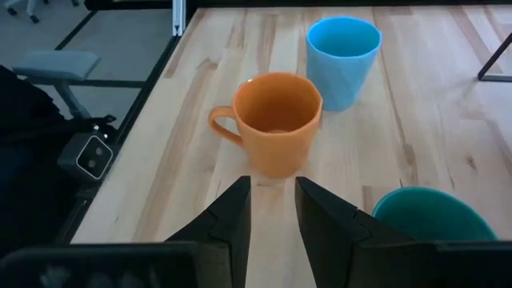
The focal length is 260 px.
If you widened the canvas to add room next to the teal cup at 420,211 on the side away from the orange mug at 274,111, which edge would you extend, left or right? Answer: right
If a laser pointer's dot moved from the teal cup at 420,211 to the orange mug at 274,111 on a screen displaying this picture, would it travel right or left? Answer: left
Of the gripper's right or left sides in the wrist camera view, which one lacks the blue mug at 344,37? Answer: left
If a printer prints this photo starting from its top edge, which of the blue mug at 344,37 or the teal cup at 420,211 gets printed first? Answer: the blue mug
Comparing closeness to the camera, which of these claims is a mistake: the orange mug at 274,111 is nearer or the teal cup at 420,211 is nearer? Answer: the orange mug is nearer
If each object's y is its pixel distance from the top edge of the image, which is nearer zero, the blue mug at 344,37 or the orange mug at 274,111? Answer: the blue mug
